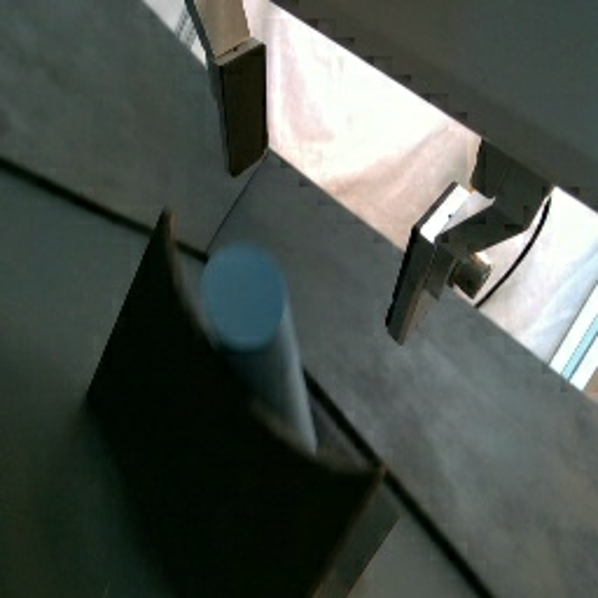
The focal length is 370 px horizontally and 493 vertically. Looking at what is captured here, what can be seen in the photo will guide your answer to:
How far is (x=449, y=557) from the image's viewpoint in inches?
11.09

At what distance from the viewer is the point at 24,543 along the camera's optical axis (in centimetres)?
10.8

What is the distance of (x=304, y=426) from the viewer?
162mm

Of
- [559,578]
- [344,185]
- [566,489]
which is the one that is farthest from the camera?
[344,185]

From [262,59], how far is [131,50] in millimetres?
339

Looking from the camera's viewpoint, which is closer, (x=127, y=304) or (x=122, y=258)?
(x=127, y=304)

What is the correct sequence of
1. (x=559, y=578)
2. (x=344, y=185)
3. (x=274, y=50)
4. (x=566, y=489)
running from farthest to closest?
(x=274, y=50), (x=344, y=185), (x=566, y=489), (x=559, y=578)

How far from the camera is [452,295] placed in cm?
43.2

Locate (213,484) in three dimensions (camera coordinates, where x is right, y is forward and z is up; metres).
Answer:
(-0.027, 0.125, -0.047)

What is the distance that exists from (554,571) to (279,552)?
27.5 cm

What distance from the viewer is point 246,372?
12.7 cm

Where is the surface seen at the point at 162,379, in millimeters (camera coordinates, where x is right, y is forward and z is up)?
(-51, 145, -23)

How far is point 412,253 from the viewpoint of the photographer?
0.118 meters

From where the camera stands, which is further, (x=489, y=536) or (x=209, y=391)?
(x=489, y=536)

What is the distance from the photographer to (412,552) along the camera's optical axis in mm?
254

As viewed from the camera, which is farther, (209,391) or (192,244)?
(192,244)

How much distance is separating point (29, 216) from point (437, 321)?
0.387 m

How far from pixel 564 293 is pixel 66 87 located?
579mm

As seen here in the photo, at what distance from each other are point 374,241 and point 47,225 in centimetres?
36.0

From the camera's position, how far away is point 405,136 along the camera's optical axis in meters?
0.576

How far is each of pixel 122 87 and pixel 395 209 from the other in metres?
0.390

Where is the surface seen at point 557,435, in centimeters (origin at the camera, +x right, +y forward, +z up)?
(24.5, 33.4, -9.3)

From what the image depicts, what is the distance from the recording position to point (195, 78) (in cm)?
47.7
